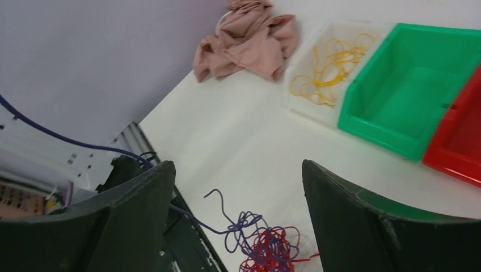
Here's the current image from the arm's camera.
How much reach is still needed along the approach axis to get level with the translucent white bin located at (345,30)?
34.8 centimetres

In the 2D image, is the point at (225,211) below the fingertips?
yes

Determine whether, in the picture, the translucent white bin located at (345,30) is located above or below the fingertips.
above

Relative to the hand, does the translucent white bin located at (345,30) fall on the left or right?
right

